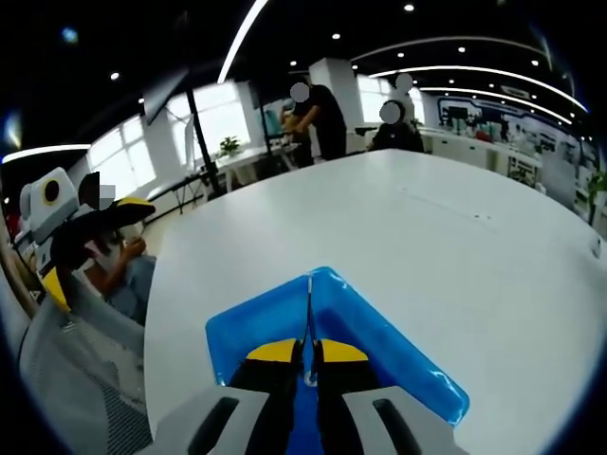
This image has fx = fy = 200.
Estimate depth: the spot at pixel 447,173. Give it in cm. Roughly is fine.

~53 centimeters.

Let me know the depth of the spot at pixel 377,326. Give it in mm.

~126 millimeters.

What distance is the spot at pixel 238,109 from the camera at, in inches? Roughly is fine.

~127 inches.

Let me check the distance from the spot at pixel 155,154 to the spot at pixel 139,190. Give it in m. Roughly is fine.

~0.75 meters.

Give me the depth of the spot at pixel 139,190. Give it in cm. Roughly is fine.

~283 centimeters.

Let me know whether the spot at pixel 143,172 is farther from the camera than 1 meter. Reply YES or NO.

YES.

